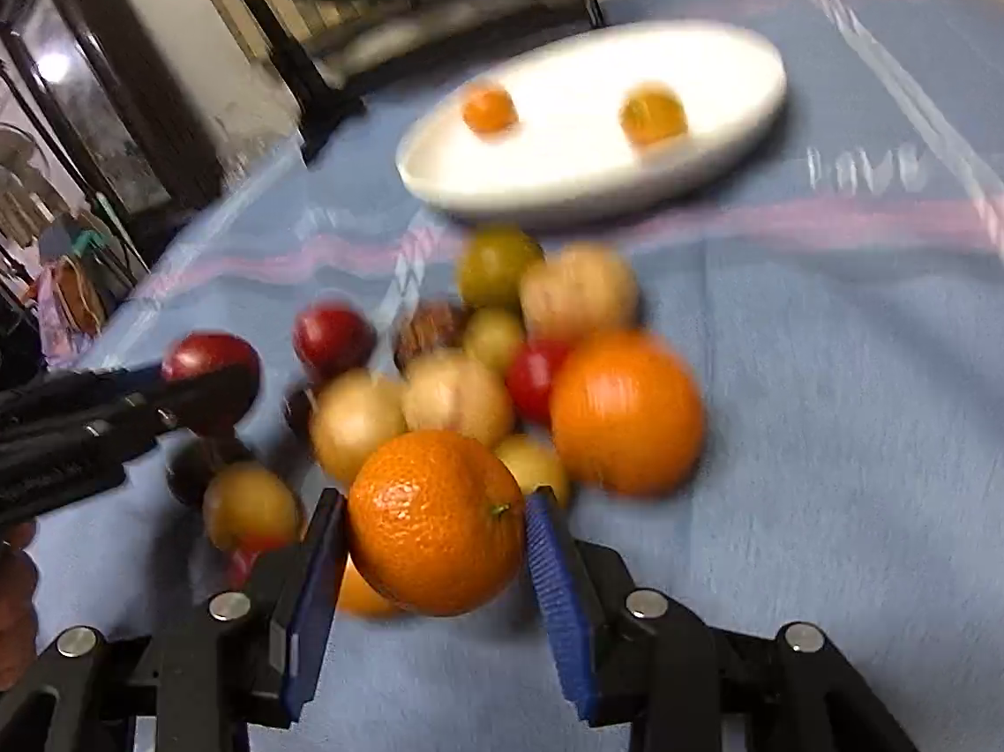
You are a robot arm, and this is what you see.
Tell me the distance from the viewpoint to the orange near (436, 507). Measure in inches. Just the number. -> 4.2
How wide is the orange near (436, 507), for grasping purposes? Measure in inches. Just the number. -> 1.5
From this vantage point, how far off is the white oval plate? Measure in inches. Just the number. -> 12.0
